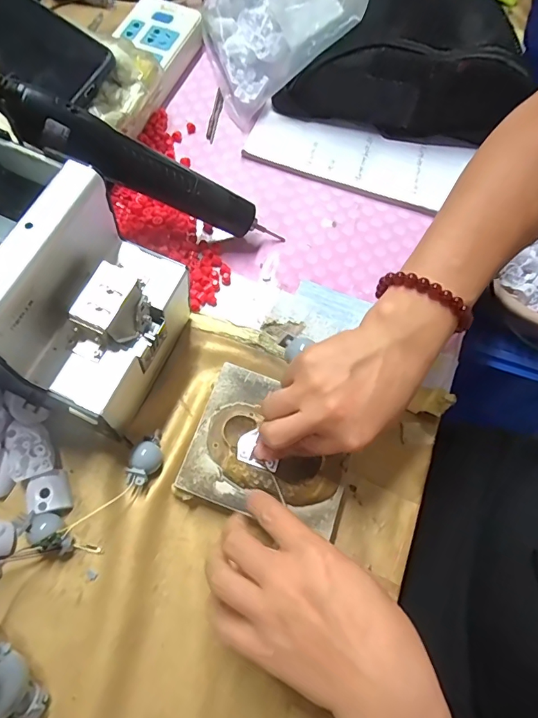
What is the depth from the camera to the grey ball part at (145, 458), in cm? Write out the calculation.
Opposite edges: (156, 434), (136, 487)
Actual size across the line of sight: about 4.3 cm
Size in pixels = sqrt((156 - 136)^2 + (487 - 434)^2) = 57 px
Focal length: about 440 px
Depth = focal length * actual size / size in pixels = 440 * 4.3 / 57 = 33.2 cm
